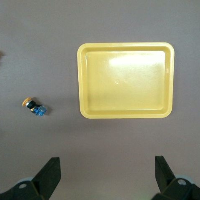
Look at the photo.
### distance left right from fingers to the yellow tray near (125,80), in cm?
4.3cm right

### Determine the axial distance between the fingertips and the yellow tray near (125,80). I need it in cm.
roughly 43.9cm

